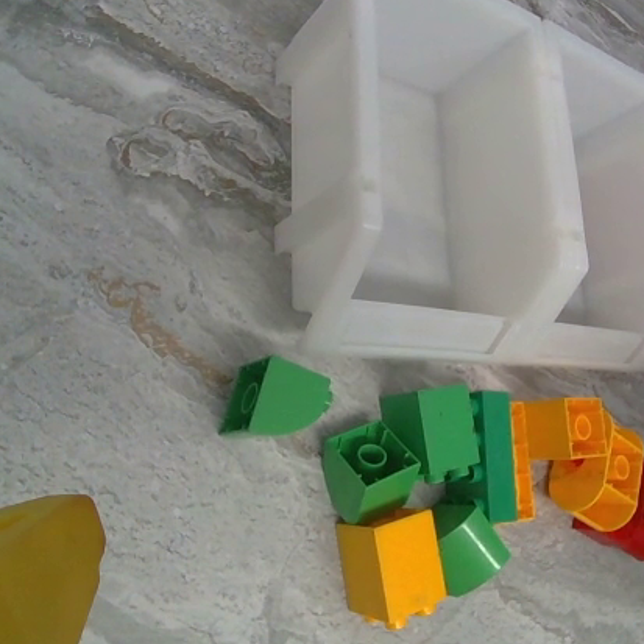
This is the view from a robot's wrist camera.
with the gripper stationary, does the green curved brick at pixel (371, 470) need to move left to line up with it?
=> No
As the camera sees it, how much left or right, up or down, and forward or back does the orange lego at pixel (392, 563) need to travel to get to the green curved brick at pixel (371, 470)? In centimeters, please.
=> left 0.9; up 3.5; forward 1.3
